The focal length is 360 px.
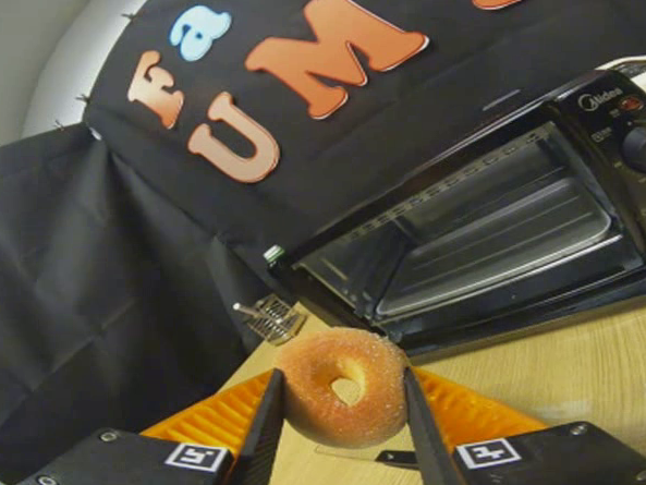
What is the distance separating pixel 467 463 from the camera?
0.060 m

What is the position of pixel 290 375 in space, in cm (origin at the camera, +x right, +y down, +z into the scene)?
(-1.4, 6.3, 13.8)

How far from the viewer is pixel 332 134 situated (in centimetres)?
93.2

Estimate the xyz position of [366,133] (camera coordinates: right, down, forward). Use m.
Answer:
(0.111, -0.328, 0.889)

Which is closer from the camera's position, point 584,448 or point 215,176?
point 584,448

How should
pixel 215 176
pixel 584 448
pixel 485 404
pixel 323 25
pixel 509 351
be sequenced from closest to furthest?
1. pixel 584 448
2. pixel 485 404
3. pixel 509 351
4. pixel 323 25
5. pixel 215 176

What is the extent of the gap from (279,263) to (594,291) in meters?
0.283

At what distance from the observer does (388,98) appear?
0.800 m

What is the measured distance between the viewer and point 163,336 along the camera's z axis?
1235 mm

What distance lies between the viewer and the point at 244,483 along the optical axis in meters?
0.067

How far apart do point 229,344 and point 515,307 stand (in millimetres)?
1346

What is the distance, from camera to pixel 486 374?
0.255 metres

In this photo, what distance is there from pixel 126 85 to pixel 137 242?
73.2 centimetres

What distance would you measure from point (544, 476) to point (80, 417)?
4.437 ft

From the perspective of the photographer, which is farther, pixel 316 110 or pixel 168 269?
pixel 168 269

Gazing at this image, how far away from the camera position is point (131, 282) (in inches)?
48.98

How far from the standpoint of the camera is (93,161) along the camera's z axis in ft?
4.304

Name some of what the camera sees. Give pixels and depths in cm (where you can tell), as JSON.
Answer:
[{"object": "small wire rack", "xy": [271, 317]}, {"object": "toaster oven", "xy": [508, 223], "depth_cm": 30.5}, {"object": "donut", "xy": [341, 387]}]
